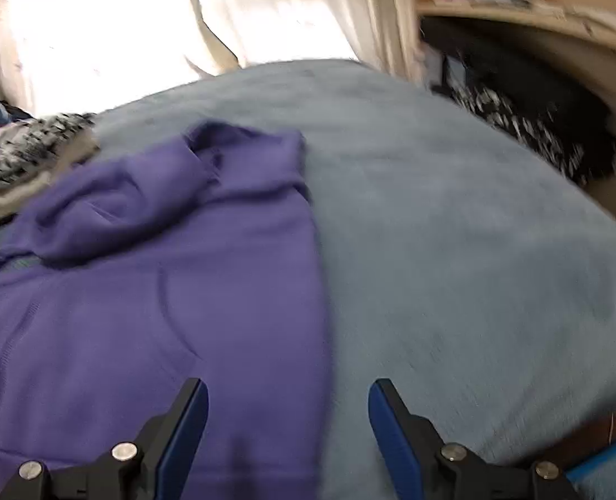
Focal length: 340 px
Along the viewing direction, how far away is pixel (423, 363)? approx. 15.9 centimetres
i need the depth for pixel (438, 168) approx. 40.1 centimetres
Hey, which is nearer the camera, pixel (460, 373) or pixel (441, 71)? pixel (460, 373)
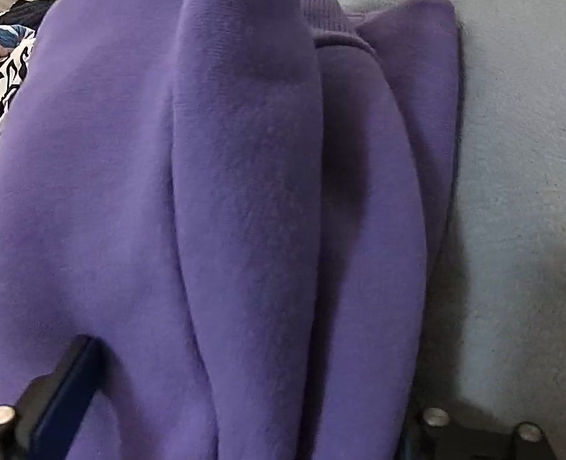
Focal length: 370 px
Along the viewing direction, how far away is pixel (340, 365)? approx. 7.5 centimetres
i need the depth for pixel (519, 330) approx. 7.7 centimetres
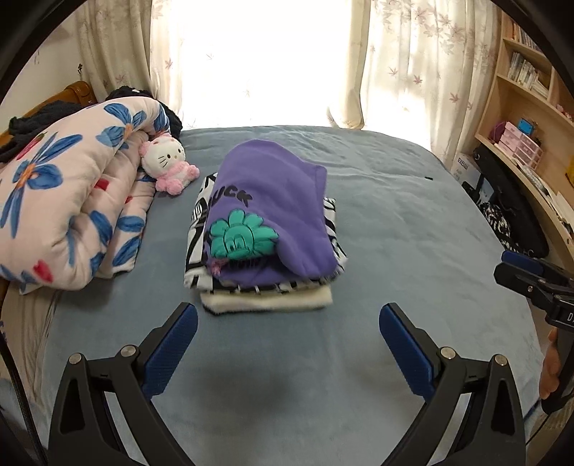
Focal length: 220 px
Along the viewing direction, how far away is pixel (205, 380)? approx. 34.1 centimetres
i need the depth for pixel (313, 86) approx. 81.8 centimetres
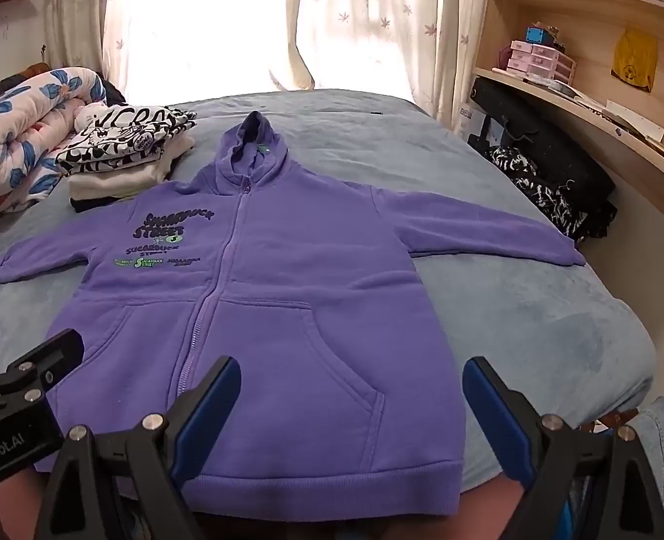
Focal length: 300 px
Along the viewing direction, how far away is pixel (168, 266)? approx. 36.3 centimetres
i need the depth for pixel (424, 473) approx. 18.0 centimetres
